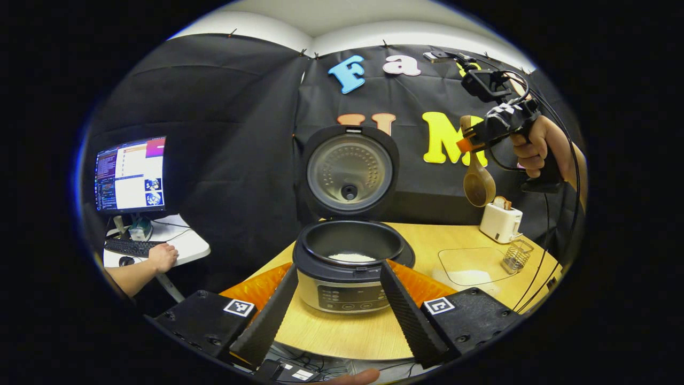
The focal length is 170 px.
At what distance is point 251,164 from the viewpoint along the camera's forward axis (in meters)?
0.818

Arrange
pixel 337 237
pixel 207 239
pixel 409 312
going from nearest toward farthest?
pixel 409 312
pixel 337 237
pixel 207 239

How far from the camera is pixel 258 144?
2.687 feet

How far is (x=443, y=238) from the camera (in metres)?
0.587

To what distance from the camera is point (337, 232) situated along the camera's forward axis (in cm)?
37.3

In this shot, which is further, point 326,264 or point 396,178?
point 396,178

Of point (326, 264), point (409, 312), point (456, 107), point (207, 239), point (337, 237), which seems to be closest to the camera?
point (409, 312)

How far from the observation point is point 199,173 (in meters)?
0.610

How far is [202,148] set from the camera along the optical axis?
0.592 metres

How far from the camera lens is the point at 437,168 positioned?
0.711m

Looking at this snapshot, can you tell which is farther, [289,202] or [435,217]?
[289,202]

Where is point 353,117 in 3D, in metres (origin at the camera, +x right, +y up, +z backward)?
(0.072, 0.488, -0.856)

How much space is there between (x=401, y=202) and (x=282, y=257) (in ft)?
2.041

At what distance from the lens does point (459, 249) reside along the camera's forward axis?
0.466 m

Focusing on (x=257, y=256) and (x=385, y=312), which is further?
(x=257, y=256)

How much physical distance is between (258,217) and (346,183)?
0.717 m

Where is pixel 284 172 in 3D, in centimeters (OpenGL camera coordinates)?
(-33.9, 14.8, -96.6)

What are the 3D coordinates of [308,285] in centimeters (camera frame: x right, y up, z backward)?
(-4.5, -14.6, -20.4)

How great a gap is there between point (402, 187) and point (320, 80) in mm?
938

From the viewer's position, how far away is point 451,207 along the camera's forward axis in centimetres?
71.7

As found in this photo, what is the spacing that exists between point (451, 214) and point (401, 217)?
0.275 meters

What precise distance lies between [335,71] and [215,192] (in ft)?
3.596

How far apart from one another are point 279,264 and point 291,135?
2.810ft
